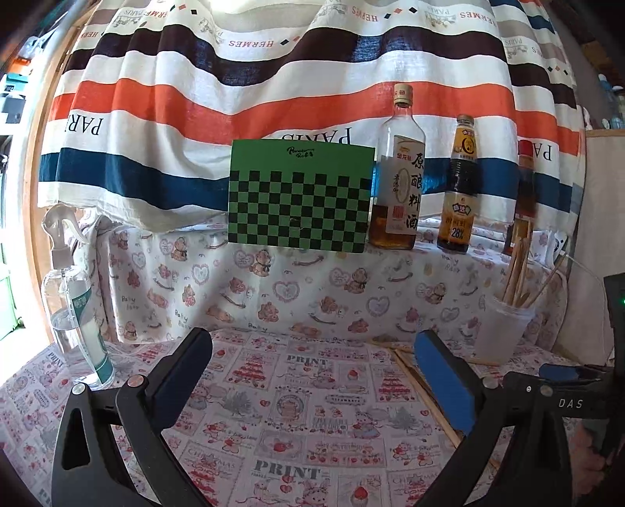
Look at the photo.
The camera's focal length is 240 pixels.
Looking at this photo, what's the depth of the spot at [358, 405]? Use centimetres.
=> The camera sees the spot at [358, 405] at a depth of 22.3 centimetres.
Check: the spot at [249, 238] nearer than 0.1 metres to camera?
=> no
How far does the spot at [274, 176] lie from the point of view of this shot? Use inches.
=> The spot at [274, 176] lies at roughly 10.6 inches from the camera.
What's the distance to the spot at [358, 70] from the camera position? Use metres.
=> The distance from the camera to the spot at [358, 70] is 0.318 metres.
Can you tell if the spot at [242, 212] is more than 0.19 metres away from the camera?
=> yes
